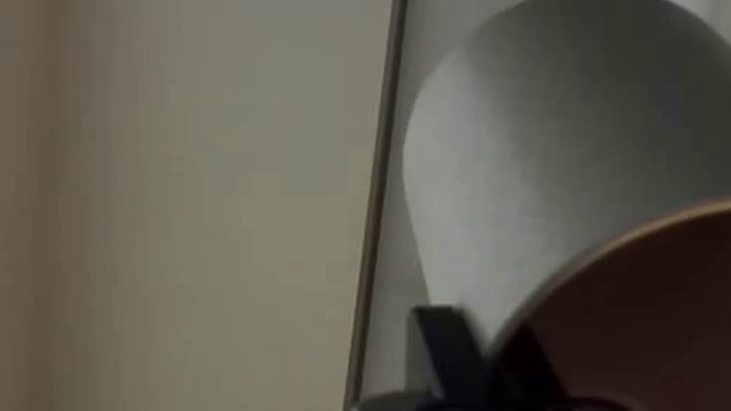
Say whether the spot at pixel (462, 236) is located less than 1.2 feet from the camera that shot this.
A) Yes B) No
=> A) Yes
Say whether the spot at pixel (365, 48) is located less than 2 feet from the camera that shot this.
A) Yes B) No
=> B) No
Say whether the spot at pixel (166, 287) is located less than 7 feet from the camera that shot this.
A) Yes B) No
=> A) Yes
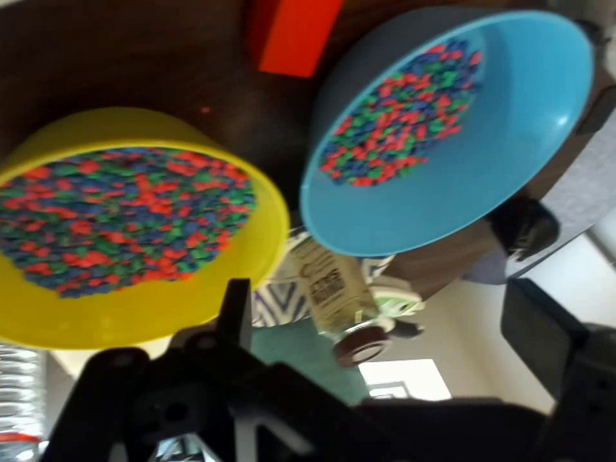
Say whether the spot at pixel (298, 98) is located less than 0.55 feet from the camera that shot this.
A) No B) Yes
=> A) No
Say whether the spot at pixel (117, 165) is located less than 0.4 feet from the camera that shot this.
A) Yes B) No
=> B) No
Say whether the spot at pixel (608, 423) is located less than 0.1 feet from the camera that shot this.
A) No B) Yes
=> A) No
